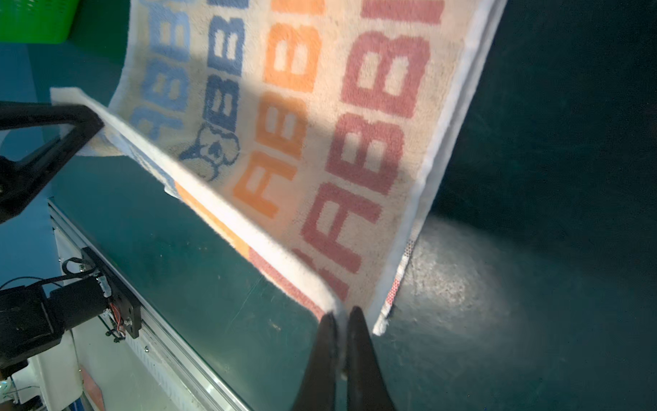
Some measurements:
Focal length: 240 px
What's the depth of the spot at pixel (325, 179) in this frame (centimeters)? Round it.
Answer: Approx. 15cm
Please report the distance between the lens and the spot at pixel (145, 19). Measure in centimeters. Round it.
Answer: Approx. 18cm
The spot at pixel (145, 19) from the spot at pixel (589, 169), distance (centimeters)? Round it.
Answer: Approx. 29cm
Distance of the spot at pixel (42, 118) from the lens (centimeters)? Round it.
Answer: Approx. 15cm
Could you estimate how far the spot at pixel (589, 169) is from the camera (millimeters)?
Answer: Approx. 97mm
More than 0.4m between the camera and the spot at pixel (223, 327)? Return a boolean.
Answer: False
